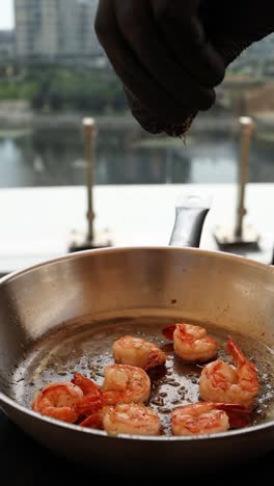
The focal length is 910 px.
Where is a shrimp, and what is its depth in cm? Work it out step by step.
Location: (207, 417)
Endpoints: (171, 422), (246, 413)
Size in pixels = sqrt((246 - 171)^2 + (422 - 413)^2) = 76 px
Real size: about 6.4 cm
Distance = focal length * real size / size in pixels = 910 * 6.4 / 76 = 76.6 cm
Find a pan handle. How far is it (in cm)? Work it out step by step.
Location: (190, 219)
Endpoints: (181, 246), (198, 192)
Size in pixels = sqrt((198 - 181)^2 + (246 - 192)^2) = 57 px
Real size: about 6.4 cm
Distance = focal length * real size / size in pixels = 910 * 6.4 / 57 = 102.2 cm
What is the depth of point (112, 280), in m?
1.031
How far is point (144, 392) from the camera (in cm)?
84.0
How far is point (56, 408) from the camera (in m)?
0.795
